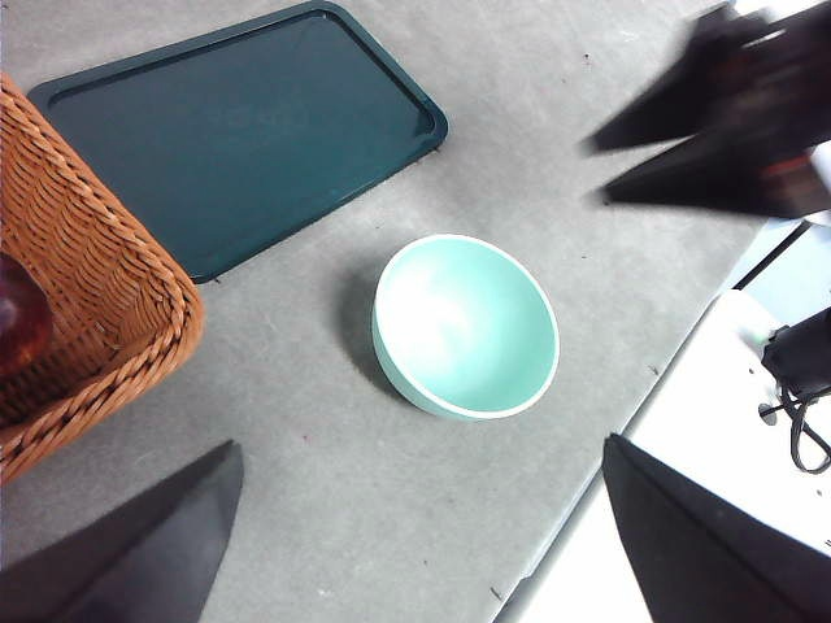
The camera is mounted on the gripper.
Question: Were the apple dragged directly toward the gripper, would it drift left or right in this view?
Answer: Right.

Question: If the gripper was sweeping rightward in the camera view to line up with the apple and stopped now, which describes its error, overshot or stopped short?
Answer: Overshot.

